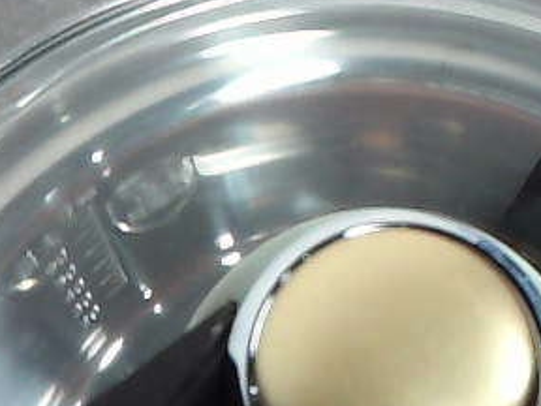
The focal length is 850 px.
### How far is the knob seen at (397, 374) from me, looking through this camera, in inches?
Approximately 4.1 in.

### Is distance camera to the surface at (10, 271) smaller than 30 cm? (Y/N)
Y.

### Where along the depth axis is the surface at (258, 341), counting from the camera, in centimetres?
I'd say 11.0 cm.

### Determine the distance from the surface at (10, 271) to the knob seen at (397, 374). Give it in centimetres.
They're about 11.5 cm apart.

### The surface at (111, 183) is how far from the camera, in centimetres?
Close to 20.2 cm.

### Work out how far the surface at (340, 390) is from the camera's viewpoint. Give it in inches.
I'd say 4.1 in.

